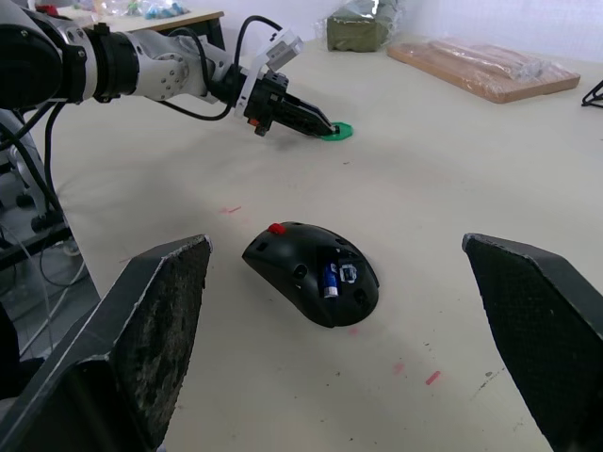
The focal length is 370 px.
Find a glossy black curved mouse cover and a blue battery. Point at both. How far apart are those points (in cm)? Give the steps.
Glossy black curved mouse cover: at (304, 259), depth ≈ 25.0 cm
Blue battery: at (330, 272), depth ≈ 24.3 cm
Offset across the image ≈ 1.8 cm
Depth offset = 25.0 - 24.3 = 0.7 cm
Distance = √(offset across the image² + depth offset²) = √(1.8² + 0.7²) = 1.9 cm
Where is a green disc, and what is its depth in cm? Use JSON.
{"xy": [346, 131], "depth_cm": 45.5}
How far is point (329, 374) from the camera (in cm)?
21.1
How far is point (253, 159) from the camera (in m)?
0.43
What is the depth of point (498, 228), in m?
0.30
